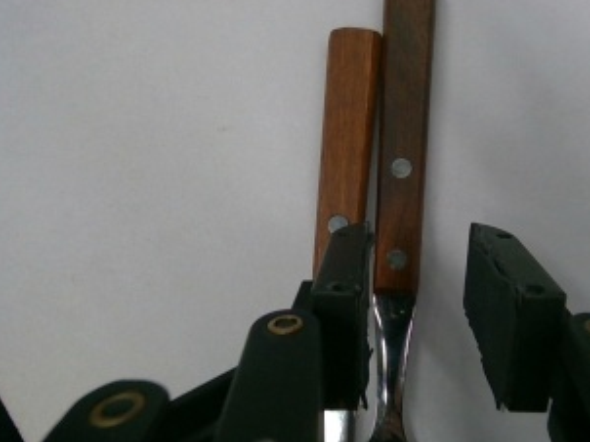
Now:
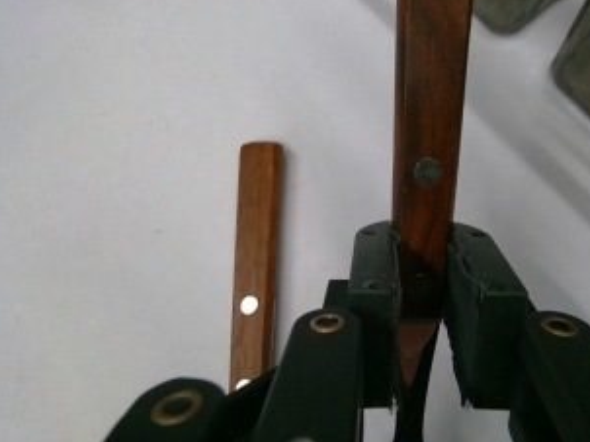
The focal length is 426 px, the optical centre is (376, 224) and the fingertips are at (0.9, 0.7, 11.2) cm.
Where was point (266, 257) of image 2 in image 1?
[360, 171]
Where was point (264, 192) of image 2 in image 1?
[359, 92]
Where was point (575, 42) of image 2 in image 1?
out of view
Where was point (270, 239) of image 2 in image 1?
[365, 150]
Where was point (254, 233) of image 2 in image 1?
[347, 141]
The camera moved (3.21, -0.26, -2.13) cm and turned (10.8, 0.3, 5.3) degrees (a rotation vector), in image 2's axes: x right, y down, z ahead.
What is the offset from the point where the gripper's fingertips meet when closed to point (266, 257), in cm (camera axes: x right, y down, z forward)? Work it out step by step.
Match in image 1: (360, 171)
Lens distortion: small
Without the rotation = (360, 171) rotated by (-10.8, -0.3, -5.3) degrees = (357, 253)
Parallax in x = 357 - 266 = 91 px
Pixels from centre = 357 - 376 = -19 px
Depth = (focal length * move right - pixels from centre * move ahead) / parallax = (426 * 3.21 - (-19) * (-2.13)) / 91 = (1367.46 - 40.47) / 91 = 1326.99 / 91 = 14.6 cm
Right of the camera = (x - centre x) * depth / focal length = (266 - 376) * 14.6 / 426 = -3.8 cm
Down from the camera = (y - centre y) * depth / focal length = (257 - 224) * 14.6 / 426 = 1.1 cm
Offset = (right, down, depth) - fingertips = (-3.8, 1.1, 14.6) - (0.9, 0.7, 11.2) = (-4.7, 0.4, 3.4) cm
Would closing now pinch that exact spot? no
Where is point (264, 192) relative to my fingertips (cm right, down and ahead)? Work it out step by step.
Match in image 1: (359, 92)
Lens distortion: small
Without the rotation = (359, 92) rotated by (-10.8, -0.3, -5.3) degrees = (349, 178)
Parallax in x = 349 - 264 = 85 px
Pixels from centre = 349 - 376 = -27 px
Depth = (focal length * move right - pixels from centre * move ahead) / parallax = (426 * 3.21 - (-27) * (-2.13)) / 85 = (1367.46 - 57.51) / 85 = 1309.95 / 85 = 15.4 cm
Right of the camera = (x - centre x) * depth / focal length = (264 - 376) * 15.4 / 426 = -4.0 cm
Down from the camera = (y - centre y) * depth / focal length = (192 - 224) * 15.4 / 426 = -1.2 cm
Offset = (right, down, depth) - fingertips = (-4.0, -1.2, 15.4) - (0.9, 0.7, 11.2) = (-4.9, -1.9, 4.2) cm
Would closing now pinch that exact spot? no
